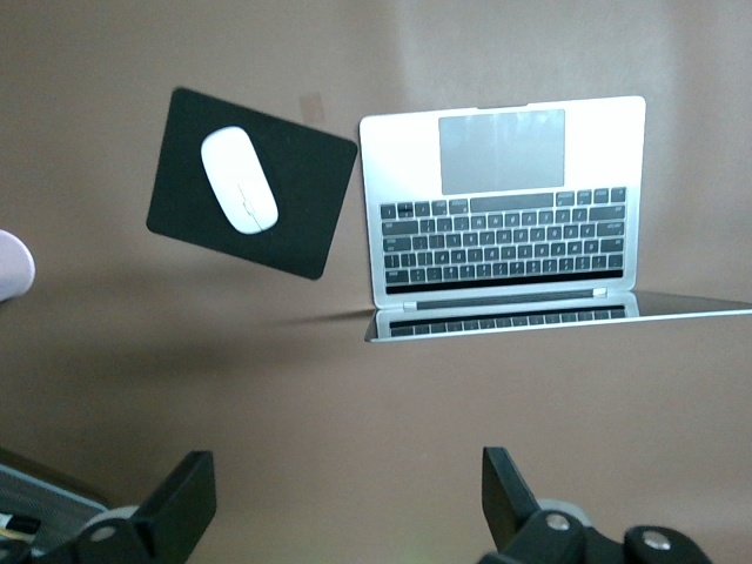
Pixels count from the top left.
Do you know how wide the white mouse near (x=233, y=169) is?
Approximately 5.5cm.
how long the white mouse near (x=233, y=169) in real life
around 11.2cm
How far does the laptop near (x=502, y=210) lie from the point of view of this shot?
Approximately 50.4cm.
